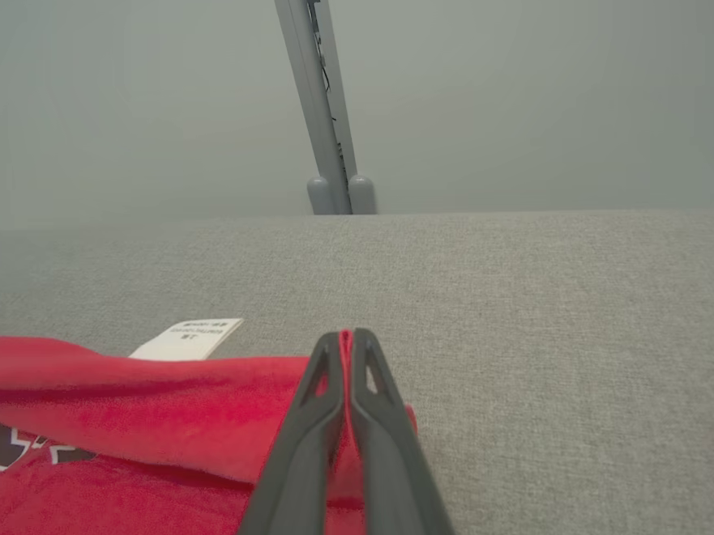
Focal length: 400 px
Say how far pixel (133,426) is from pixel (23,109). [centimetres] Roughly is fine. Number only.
79
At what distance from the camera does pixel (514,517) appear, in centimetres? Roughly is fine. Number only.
14
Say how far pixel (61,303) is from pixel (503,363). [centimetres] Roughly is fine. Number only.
31
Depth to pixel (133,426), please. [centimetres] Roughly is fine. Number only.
16
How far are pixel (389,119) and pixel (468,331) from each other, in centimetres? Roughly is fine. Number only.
43
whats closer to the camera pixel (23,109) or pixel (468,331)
pixel (468,331)
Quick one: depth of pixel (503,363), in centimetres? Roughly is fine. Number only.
19
